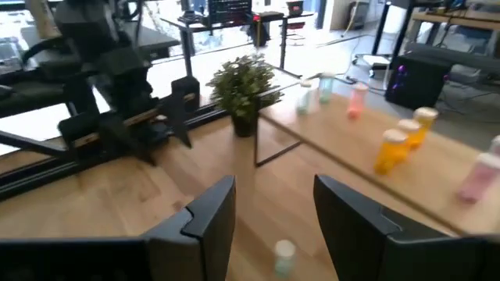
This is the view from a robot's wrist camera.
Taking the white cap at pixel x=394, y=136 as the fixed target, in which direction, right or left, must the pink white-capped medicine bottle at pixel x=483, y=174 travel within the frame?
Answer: left
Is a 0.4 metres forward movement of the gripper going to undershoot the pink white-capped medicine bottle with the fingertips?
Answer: no
